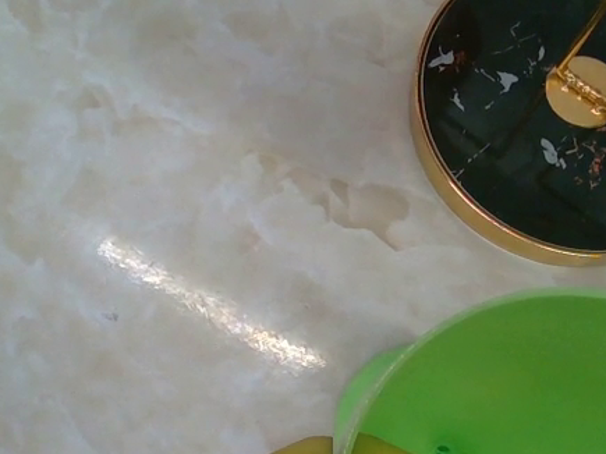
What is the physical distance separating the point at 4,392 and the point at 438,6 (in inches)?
11.02

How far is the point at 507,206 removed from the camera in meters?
0.235

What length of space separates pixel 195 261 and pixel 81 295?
55mm

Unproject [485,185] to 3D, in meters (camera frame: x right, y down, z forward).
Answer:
(0.080, -0.018, 0.238)

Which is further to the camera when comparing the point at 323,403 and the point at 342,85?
the point at 342,85

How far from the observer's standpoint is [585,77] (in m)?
0.248

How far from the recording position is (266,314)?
0.816 ft

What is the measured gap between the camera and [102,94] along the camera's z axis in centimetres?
28.3

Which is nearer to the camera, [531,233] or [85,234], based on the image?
[531,233]

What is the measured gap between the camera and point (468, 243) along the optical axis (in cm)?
25.2

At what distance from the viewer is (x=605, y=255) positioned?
0.744 feet

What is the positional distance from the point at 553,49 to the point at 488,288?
11.6 cm

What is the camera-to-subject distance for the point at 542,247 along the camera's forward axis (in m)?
0.230

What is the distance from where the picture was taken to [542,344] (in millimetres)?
110

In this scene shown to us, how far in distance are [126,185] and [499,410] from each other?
0.203 metres

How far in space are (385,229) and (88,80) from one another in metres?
0.168

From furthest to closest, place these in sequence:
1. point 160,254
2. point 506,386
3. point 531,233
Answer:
point 160,254 → point 531,233 → point 506,386

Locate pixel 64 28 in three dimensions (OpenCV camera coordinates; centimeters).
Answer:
(-12.3, -10.3, 29.5)

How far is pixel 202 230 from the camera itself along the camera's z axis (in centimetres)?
26.1

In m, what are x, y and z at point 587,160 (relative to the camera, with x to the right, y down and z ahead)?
(0.126, -0.029, 0.238)

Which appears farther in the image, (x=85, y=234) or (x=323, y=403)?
(x=85, y=234)

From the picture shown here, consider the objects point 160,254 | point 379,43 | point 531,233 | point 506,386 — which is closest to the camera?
point 506,386

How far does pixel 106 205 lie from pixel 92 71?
0.238 feet
